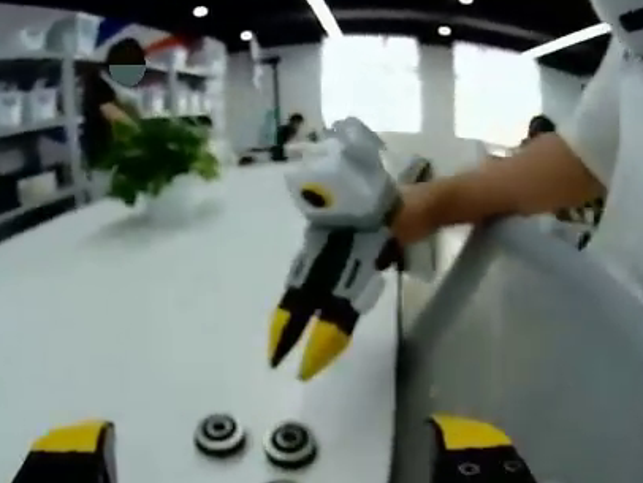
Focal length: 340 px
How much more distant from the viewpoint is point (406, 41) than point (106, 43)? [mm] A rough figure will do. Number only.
1997

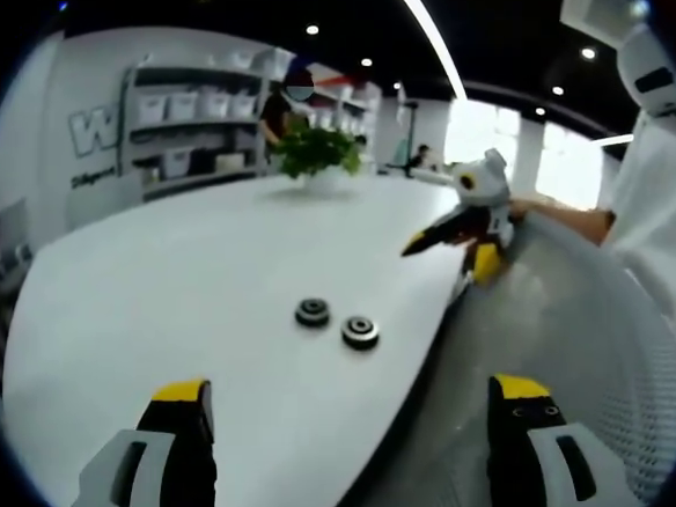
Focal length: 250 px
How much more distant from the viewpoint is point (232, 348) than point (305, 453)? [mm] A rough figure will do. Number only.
97

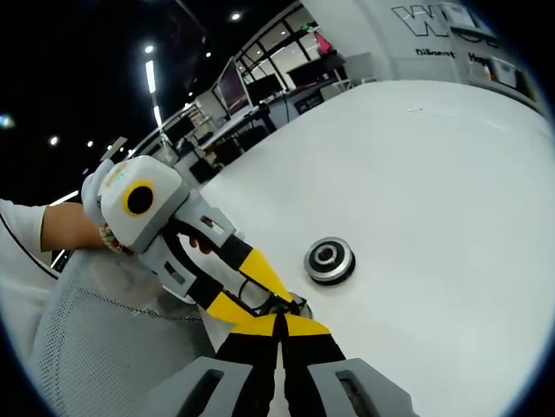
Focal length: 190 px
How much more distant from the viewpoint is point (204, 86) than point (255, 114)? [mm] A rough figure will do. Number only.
3390

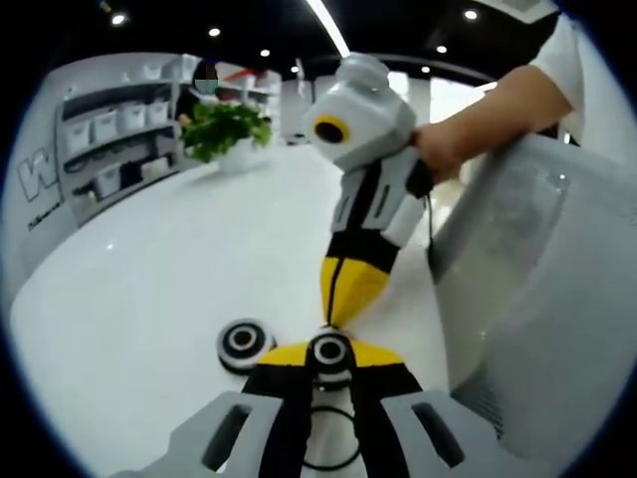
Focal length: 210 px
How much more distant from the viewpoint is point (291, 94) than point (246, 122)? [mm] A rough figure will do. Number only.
3499

